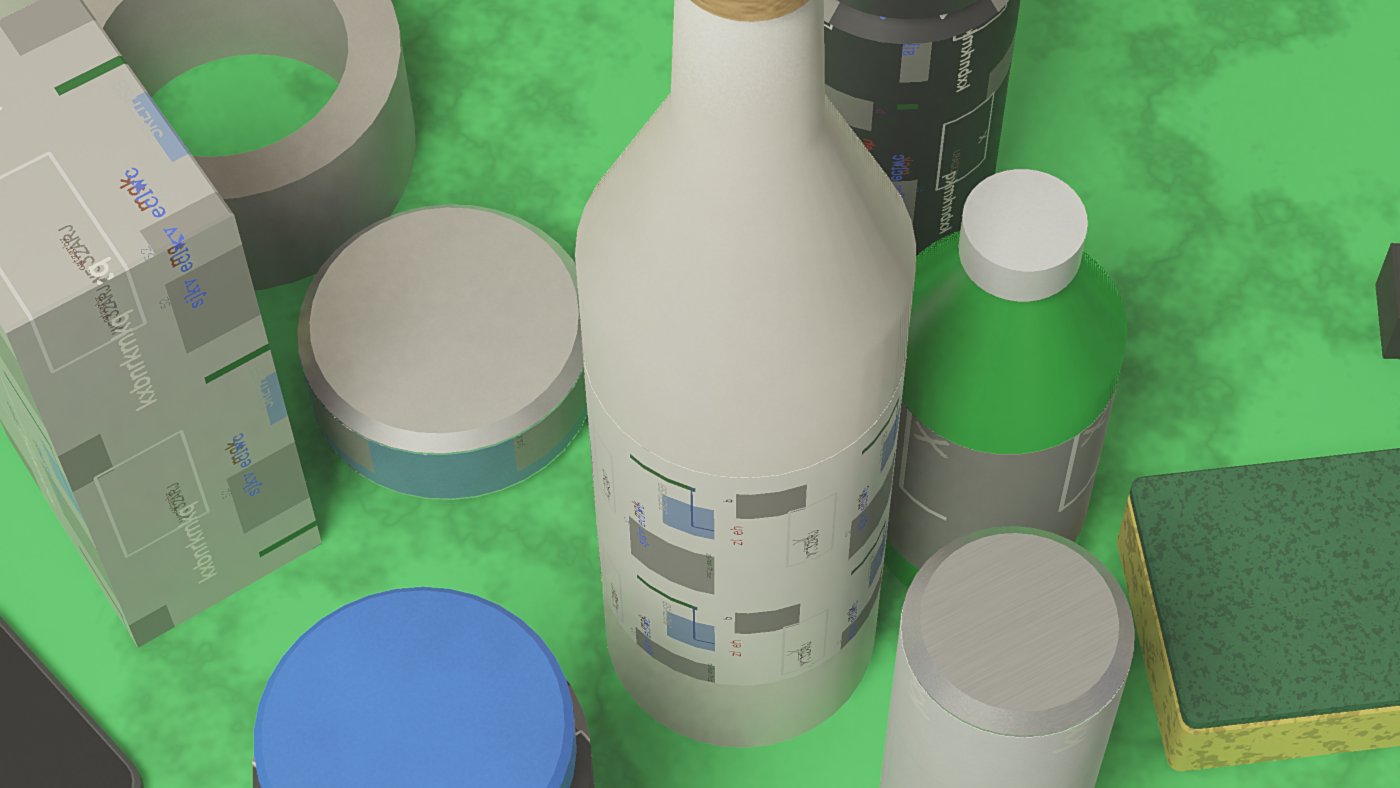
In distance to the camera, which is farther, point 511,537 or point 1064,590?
point 511,537

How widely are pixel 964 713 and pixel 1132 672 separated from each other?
0.530 feet

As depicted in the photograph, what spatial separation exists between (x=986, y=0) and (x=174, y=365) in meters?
0.229

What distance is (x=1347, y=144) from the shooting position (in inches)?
33.30

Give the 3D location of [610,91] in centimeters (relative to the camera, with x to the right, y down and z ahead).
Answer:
(-2.8, -9.6, 85.9)

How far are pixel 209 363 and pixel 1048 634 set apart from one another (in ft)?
0.721

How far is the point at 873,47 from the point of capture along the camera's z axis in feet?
2.316

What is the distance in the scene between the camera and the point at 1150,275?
0.821m

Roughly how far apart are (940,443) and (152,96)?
30.8 cm

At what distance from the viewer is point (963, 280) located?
2.176ft

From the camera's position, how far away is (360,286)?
77.9 centimetres

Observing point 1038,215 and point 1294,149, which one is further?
point 1294,149

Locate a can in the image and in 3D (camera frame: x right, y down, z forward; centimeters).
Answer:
(445, 351), at (-7.2, -1.2, 76.7)

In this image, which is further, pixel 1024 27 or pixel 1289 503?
pixel 1024 27

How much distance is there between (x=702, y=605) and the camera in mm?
670

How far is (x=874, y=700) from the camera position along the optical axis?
748 millimetres

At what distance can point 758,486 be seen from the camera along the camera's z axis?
24.26 inches

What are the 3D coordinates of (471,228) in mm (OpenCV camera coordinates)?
(-67, -48, 789)
